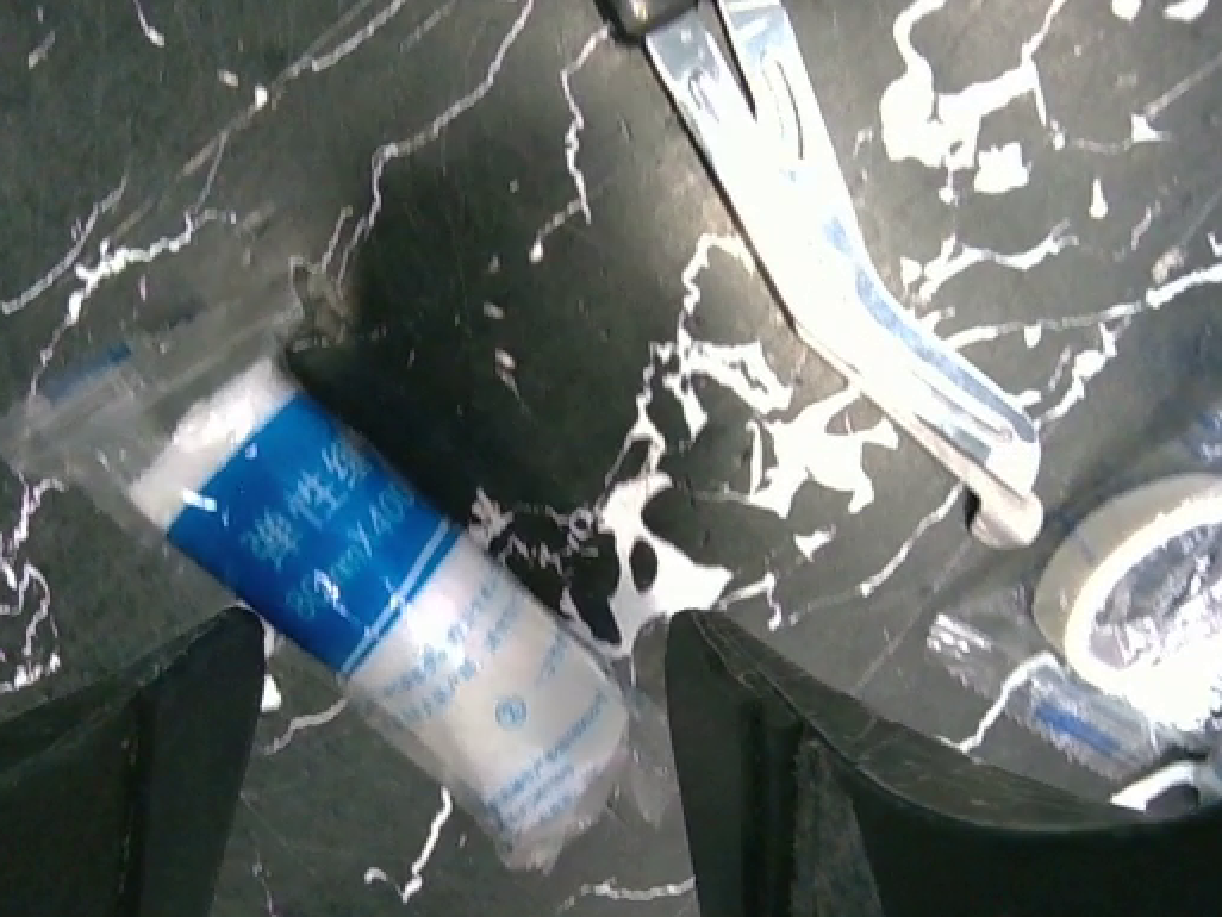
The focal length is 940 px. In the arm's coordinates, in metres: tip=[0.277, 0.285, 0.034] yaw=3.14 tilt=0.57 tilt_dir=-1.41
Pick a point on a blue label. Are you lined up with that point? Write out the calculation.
Blue label: pixel (389, 610)
Where the gripper would land: (462, 624)
Offset right in the image ≈ -0.009 m
Offset up in the image ≈ 0.007 m
Image right, in the arm's axes = (cos(yaw), sin(yaw)) = (cos(3.14), sin(3.14)) = (-1.000, 0.002)
Image up, in the arm's axes = (-sin(yaw), cos(yaw)) = (-0.002, -1.000)
Move = offset right · image right + offset up · image up = -0.009 · (-1.000, 0.002) + 0.007 · (-0.002, -1.000) = (0.009, -0.007) m
New position = tip + move = (0.277, 0.285) + (0.009, -0.007) = (0.286, 0.278) m
Distance to move = √(0.009² + (-0.007)²) = 0.011 m
Lined up (within 0.02 m)? 0.011 < 0.02, so yes
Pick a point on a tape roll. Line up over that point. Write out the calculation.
Tape roll: pixel (1156, 606)
Where the gripper would land: (462, 624)
Offset right in the image ≈ 0.109 m
Offset up in the image ≈ 0.004 m
Image right, in the arm's axes = (cos(yaw), sin(yaw)) = (cos(3.14), sin(3.14)) = (-1.000, 0.002)
Image up, in the arm's axes = (-sin(yaw), cos(yaw)) = (-0.002, -1.000)
Move = offset right · image right + offset up · image up = 0.109 · (-1.000, 0.002) + 0.004 · (-0.002, -1.000) = (-0.109, -0.004) m
New position = tip + move = (0.277, 0.285) + (-0.109, -0.004) = (0.168, 0.281) m
Distance to move = √((-0.109)² + (-0.004)²) = 0.109 m
Already lined up (within 0.02 m)? 0.109 ≥ 0.02, so no
